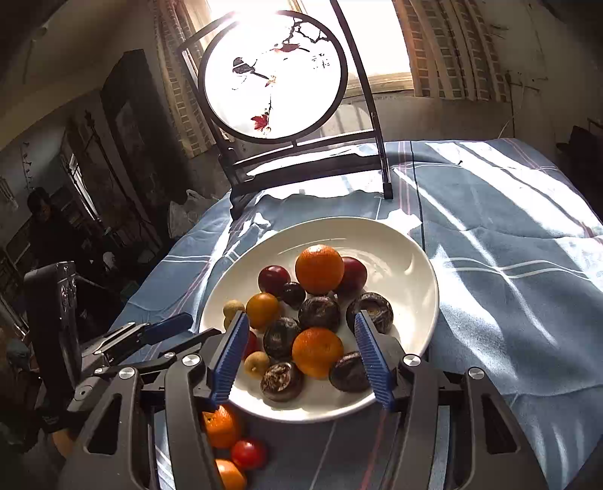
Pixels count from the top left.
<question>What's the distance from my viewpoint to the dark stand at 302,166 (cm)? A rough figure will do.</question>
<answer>47 cm</answer>
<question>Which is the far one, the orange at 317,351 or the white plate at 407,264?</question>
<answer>The white plate</answer>
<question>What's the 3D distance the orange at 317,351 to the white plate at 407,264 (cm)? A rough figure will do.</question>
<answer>14 cm</answer>
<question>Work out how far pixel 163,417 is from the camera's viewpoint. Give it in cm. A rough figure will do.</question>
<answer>19 cm</answer>
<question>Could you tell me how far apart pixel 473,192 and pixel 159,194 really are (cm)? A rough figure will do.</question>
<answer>184 cm</answer>
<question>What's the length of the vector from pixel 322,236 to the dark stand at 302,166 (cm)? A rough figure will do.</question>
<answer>23 cm</answer>
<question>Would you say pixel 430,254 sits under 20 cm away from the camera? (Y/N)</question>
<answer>N</answer>
